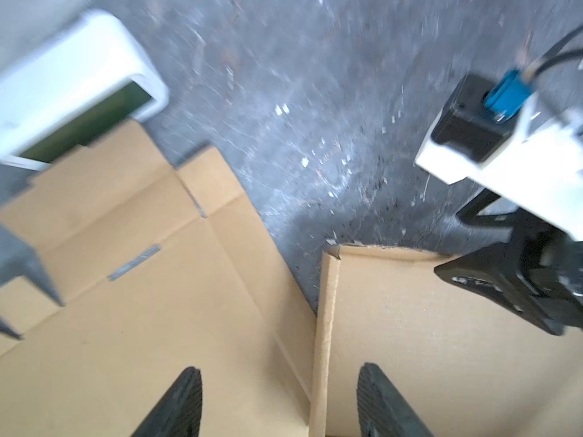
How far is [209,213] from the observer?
28.6 centimetres

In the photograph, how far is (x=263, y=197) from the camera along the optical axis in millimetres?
290

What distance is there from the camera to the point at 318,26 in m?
0.292

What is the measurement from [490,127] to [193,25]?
278 mm

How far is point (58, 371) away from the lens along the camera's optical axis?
28.4 cm

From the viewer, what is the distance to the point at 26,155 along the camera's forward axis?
0.232m

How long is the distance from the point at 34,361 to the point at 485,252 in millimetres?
404

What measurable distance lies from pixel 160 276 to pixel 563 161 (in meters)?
0.309

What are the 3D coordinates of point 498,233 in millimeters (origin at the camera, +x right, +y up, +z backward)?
(198, -13, -293)

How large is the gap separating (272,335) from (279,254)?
0.242ft

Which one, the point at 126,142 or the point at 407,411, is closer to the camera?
the point at 407,411

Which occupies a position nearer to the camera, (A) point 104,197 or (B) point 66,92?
(B) point 66,92

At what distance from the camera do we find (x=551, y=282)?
160 millimetres

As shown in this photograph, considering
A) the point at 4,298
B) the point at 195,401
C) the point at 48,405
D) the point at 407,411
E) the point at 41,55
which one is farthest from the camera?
the point at 48,405

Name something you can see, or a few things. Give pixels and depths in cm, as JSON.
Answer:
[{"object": "white casing", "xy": [62, 96], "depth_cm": 21.2}]

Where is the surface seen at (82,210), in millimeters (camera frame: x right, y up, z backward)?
(-203, 7, -279)

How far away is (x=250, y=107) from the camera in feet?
0.952

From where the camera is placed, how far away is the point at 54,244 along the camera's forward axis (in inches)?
11.21
